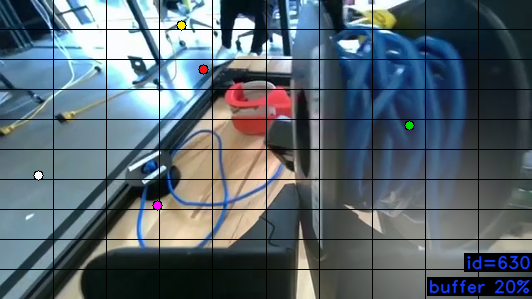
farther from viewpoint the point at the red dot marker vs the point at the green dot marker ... The point at the red dot marker.
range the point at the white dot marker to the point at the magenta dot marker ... 2.1 m.
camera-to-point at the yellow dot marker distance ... 3.3 m.
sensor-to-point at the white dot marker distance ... 1.9 m.
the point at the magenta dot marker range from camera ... 0.4 m.
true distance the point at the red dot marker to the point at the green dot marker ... 3.0 m.
